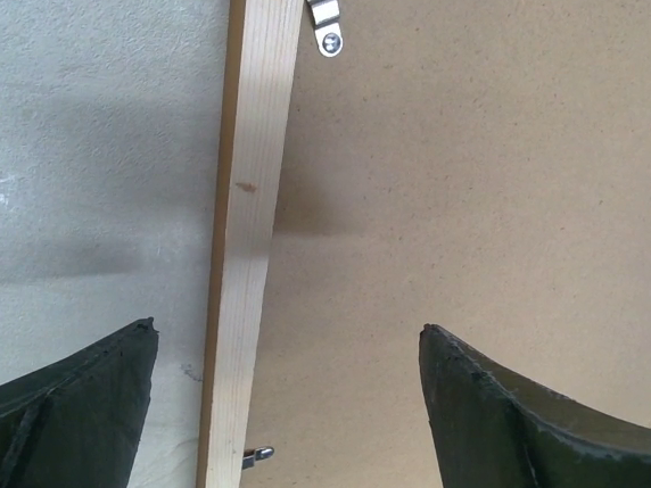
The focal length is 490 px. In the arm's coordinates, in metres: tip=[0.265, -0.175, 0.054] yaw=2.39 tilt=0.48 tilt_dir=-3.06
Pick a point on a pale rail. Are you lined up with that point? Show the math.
Pale rail: pixel (252, 201)
Spot straight below the gripper: (262, 279)
Error right in the picture ≈ -0.002 m
Error up in the picture ≈ 0.032 m
Picture right, in the arm's axes = (cos(yaw), sin(yaw)) = (cos(2.39), sin(2.39)) = (-0.731, 0.683)
Picture up, in the arm's axes = (-sin(yaw), cos(yaw)) = (-0.683, -0.731)
Move = error right · picture right + error up · picture up = -0.002 · (-0.731, 0.683) + 0.032 · (-0.683, -0.731) = (-0.020, -0.025) m
Target = tip + move = (0.265, -0.175) + (-0.020, -0.025) = (0.245, -0.200) m
Distance to move = √((-0.020)² + (-0.025)²) = 0.032 m
Lined up (within 0.02 m)? 0.032 ≥ 0.02, so no
